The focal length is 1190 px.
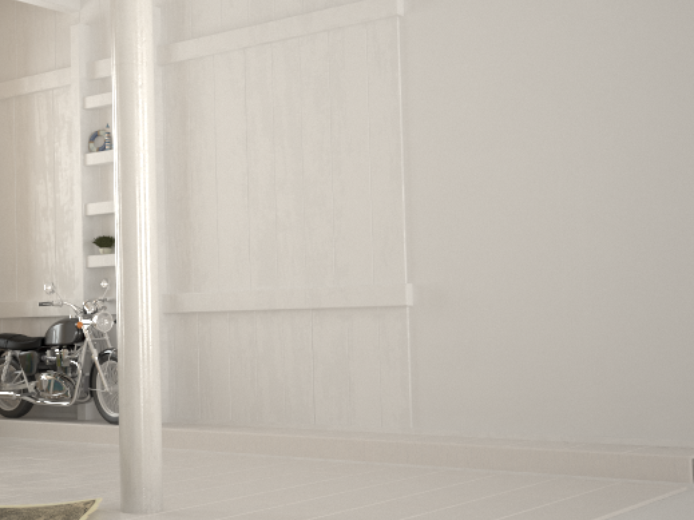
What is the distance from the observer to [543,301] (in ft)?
29.2

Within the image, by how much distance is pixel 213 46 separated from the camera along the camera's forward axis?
1035 cm

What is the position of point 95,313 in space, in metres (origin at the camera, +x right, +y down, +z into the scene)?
(-2.21, 0.47, 10.41)

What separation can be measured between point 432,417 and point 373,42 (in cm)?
295

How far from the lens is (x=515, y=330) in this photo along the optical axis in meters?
9.00

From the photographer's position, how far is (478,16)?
30.3 ft

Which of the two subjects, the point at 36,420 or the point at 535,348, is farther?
the point at 36,420

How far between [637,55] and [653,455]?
106 inches

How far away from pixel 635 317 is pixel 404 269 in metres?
1.73

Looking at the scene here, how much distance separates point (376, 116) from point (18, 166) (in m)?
4.04

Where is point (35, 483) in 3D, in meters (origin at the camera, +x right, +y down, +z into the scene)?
(-2.04, 1.48, 7.67)

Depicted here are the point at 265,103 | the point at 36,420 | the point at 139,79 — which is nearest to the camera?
the point at 139,79

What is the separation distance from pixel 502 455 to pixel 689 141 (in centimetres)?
239

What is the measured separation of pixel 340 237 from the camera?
383 inches

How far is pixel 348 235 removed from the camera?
9.69 m

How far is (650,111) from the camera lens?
28.1 ft

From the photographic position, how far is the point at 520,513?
21.6 ft

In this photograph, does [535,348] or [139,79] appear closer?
[139,79]

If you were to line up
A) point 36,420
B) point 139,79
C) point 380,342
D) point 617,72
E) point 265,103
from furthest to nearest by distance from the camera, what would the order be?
point 36,420
point 265,103
point 380,342
point 617,72
point 139,79

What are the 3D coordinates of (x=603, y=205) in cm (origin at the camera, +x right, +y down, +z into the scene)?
(171, -37, 872)

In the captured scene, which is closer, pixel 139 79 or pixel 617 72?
pixel 139 79

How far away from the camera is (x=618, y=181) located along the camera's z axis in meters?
8.67

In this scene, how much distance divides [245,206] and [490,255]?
2.21m
